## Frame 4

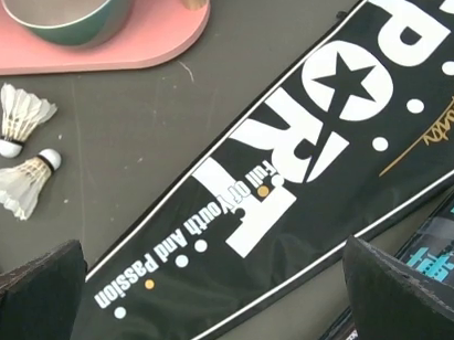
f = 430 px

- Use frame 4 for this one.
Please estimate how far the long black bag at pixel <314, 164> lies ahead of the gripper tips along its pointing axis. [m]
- 0.235 metres
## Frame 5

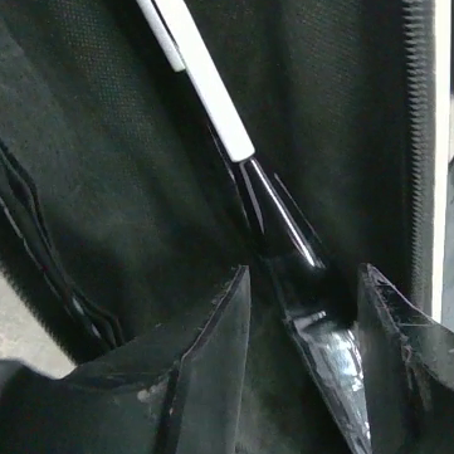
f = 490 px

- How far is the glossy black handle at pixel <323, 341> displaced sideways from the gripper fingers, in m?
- right: 0.007 metres
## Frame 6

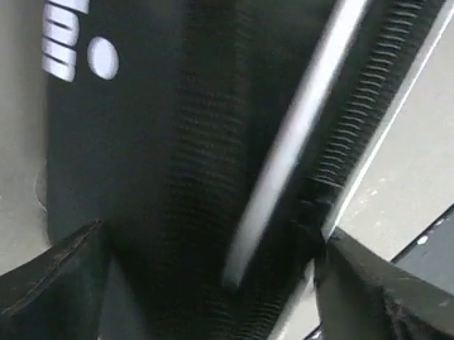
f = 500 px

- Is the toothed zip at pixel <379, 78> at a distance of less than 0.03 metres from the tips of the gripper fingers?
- no
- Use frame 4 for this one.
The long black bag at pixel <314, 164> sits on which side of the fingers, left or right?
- right
